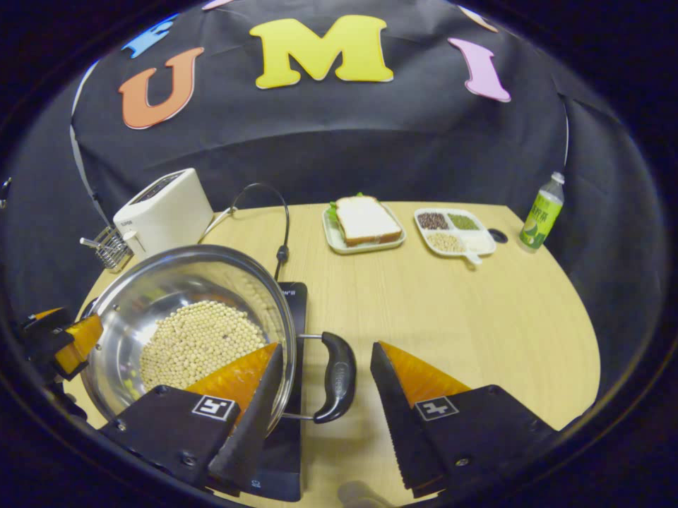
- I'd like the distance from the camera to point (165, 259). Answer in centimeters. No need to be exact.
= 21
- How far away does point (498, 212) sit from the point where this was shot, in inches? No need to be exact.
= 21
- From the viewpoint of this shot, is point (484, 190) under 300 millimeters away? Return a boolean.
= False
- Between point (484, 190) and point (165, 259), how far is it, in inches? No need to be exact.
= 34
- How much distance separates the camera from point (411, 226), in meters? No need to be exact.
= 0.48
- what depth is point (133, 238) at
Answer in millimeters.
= 273
